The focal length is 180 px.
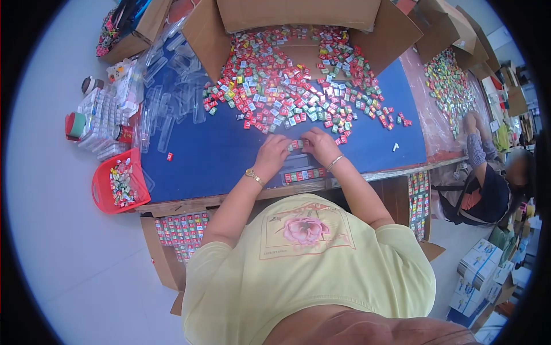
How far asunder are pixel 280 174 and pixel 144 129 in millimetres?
558

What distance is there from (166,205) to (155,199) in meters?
0.064

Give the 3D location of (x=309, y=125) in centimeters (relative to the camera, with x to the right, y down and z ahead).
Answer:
(10.1, -15.2, 52.7)

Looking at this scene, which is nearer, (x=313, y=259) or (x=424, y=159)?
(x=313, y=259)

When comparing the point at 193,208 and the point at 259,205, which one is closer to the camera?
the point at 259,205

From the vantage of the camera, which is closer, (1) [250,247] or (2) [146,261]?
(1) [250,247]

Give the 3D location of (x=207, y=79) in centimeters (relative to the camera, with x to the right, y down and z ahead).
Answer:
(-24.2, -33.4, 52.5)

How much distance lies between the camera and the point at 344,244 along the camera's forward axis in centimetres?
23.7

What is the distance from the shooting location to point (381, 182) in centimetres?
65.6

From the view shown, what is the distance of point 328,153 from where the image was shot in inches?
17.03

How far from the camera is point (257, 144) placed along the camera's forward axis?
20.91 inches

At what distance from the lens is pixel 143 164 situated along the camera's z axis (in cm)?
54.2

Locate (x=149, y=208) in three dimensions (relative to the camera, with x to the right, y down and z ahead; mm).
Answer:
(-469, 124, 524)

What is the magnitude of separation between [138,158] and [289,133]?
1.874ft

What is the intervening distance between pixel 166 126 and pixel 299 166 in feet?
1.598

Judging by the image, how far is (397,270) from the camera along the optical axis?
17.6cm

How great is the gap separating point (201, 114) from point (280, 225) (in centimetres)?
45.0

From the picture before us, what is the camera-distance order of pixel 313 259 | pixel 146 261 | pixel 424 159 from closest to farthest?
1. pixel 313 259
2. pixel 424 159
3. pixel 146 261

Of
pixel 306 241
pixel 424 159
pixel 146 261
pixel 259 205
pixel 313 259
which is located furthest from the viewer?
pixel 146 261

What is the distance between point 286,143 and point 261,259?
329 mm

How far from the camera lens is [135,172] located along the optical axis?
0.529 metres

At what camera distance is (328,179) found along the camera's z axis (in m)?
0.513

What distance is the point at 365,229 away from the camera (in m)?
0.271
